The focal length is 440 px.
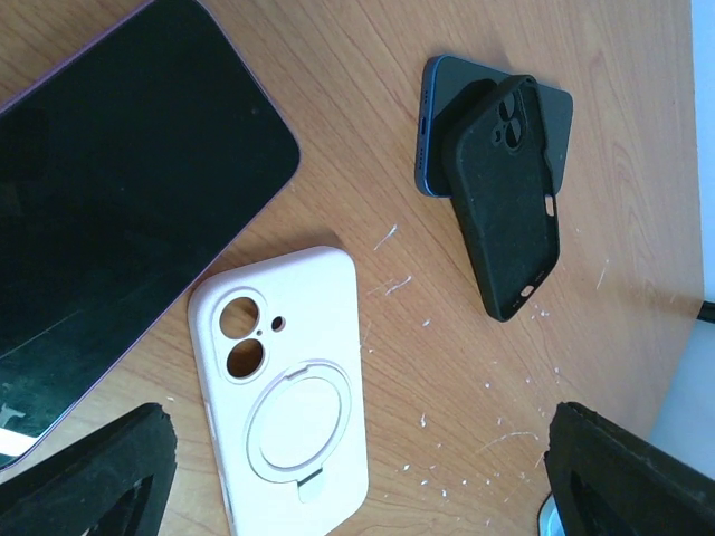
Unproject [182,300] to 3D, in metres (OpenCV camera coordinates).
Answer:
(-0.063, 0.012, 0.160)

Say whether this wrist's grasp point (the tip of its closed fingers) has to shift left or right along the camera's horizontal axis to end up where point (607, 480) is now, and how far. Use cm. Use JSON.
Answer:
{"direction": "right", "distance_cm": 4.1}

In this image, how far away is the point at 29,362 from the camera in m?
0.12

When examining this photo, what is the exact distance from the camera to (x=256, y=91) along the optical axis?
151 millimetres

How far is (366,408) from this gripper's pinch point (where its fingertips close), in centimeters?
15.3

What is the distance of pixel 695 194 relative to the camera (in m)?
0.61

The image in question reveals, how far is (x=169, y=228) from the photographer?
0.14 meters

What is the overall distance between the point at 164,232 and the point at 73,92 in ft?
0.15

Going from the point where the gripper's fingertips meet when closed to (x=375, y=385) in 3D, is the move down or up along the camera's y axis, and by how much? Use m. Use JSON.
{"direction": "down", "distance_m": 0.030}

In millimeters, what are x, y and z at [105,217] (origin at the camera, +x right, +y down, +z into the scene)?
(-74, -15, 129)

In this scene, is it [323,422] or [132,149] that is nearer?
[132,149]

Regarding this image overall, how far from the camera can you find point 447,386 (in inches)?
11.46

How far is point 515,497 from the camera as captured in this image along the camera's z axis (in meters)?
0.41

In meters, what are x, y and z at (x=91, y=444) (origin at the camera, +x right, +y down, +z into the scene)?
(-0.043, 0.029, 0.071)

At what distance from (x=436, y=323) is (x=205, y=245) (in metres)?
0.16

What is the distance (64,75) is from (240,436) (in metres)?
0.14

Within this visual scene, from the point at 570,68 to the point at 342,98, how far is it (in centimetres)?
21.2

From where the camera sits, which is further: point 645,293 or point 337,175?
point 645,293

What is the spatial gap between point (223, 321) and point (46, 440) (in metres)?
0.07

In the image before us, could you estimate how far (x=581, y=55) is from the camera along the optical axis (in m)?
0.32

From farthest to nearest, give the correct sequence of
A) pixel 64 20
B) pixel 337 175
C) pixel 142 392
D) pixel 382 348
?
pixel 382 348
pixel 337 175
pixel 142 392
pixel 64 20

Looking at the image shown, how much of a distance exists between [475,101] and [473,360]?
171mm

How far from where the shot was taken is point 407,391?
0.26m

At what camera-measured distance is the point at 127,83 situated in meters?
0.12

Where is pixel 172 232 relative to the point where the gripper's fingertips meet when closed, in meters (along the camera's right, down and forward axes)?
(-0.061, -0.047, 0.048)

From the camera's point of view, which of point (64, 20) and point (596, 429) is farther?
point (64, 20)

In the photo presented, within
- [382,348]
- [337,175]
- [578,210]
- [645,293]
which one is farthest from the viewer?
[645,293]
